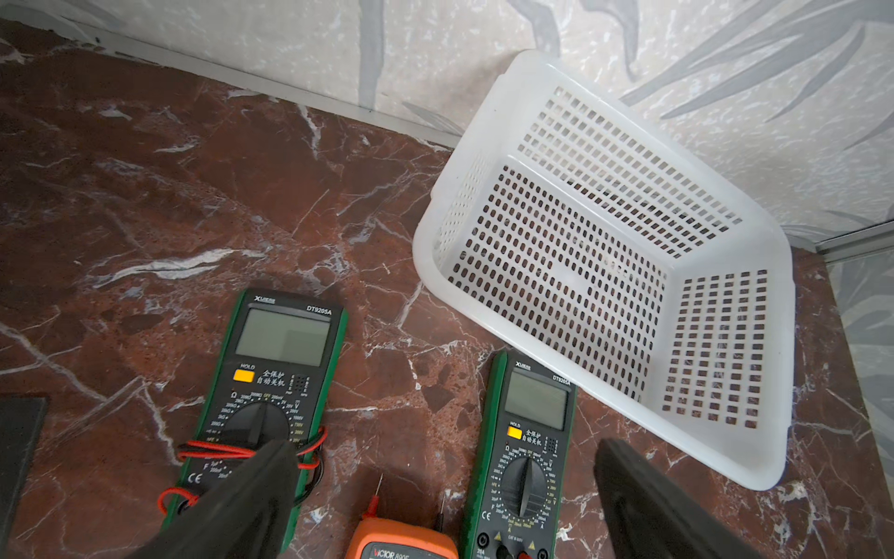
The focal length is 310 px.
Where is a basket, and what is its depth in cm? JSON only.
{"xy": [568, 270], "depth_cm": 37.1}
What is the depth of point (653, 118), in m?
0.37
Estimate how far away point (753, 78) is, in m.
0.32
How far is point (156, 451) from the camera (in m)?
0.23
